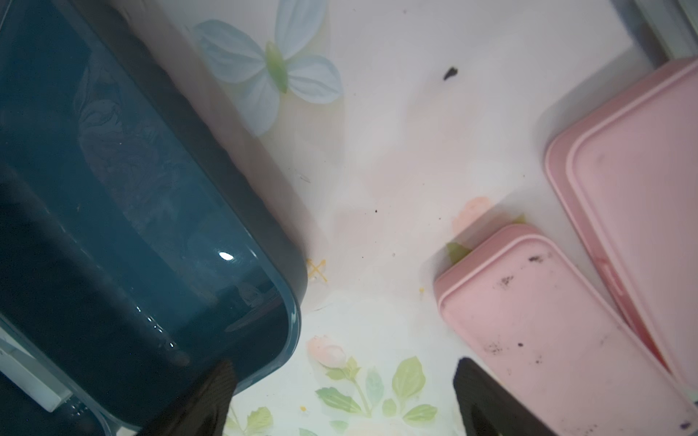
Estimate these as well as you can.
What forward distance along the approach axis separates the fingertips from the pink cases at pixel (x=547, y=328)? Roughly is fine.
6 cm.
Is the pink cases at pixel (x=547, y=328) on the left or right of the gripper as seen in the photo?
Right.
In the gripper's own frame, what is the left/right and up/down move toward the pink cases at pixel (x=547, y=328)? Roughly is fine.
15 cm to the right; 5 cm down.
